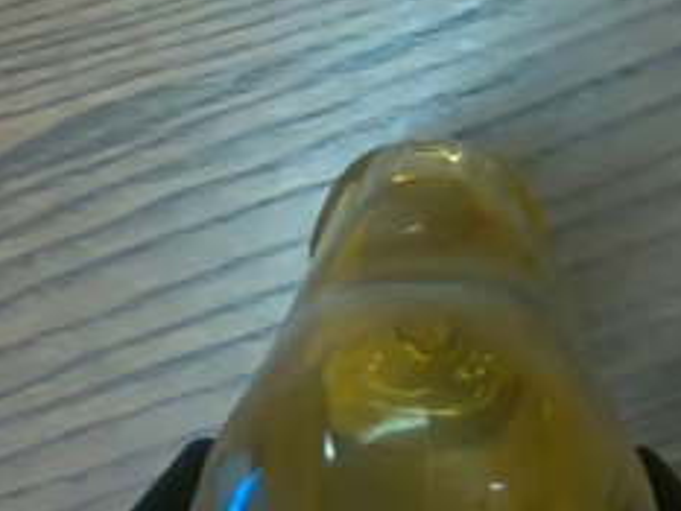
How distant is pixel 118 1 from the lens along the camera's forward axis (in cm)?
24.0

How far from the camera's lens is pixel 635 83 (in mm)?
221

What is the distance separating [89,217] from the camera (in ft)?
0.814

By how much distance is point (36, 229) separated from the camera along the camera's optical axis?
0.251 metres

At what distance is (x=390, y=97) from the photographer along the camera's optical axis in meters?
0.231

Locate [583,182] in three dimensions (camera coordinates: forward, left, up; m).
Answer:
(0.226, -0.059, 0.018)

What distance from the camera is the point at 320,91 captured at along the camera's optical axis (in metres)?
0.234

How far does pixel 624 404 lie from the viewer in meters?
0.231

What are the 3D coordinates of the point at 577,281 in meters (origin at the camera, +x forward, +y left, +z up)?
(0.229, -0.058, -0.006)

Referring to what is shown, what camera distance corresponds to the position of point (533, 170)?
0.228 meters

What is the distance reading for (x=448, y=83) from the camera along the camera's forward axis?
0.749 feet

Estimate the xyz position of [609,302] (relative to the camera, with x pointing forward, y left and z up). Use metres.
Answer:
(0.229, -0.066, -0.011)
